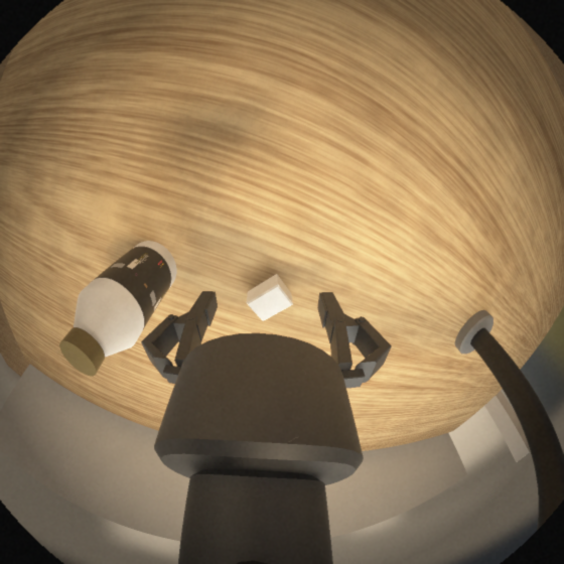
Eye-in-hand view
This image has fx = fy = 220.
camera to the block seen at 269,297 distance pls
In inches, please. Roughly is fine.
8
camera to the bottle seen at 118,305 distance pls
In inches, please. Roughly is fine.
4
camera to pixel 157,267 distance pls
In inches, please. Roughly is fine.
7
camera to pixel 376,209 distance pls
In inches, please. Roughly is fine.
7
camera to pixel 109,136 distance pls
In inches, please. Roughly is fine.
5
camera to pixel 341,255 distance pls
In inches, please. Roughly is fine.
8
